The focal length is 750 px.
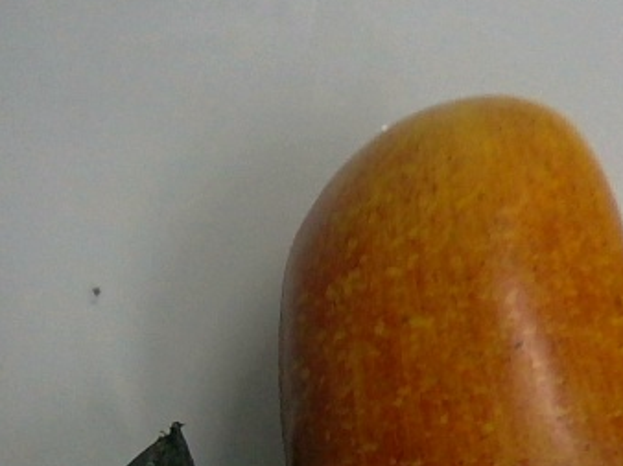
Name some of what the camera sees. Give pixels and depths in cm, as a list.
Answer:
- mango [513,450]: 7.3 cm

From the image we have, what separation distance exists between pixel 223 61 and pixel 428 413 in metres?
0.104

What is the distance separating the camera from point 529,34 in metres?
0.180

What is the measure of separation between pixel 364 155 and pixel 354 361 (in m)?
0.032

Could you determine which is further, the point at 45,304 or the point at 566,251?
the point at 45,304

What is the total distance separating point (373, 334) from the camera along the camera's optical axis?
0.085 m

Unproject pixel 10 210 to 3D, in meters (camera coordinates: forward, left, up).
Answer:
(0.143, 0.053, 0.003)

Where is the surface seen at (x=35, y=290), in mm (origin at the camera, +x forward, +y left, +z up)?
(139, 48, -10)

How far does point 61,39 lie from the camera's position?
15.9cm

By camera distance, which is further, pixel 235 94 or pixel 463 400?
pixel 235 94

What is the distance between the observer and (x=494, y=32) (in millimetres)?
178

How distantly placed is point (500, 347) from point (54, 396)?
8.4 cm

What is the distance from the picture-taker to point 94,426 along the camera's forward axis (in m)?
0.129

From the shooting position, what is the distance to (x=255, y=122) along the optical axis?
156mm

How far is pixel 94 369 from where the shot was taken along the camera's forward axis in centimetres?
13.3

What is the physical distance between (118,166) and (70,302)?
28 mm

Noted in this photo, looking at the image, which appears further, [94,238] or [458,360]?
[94,238]

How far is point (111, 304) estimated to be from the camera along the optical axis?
0.453ft
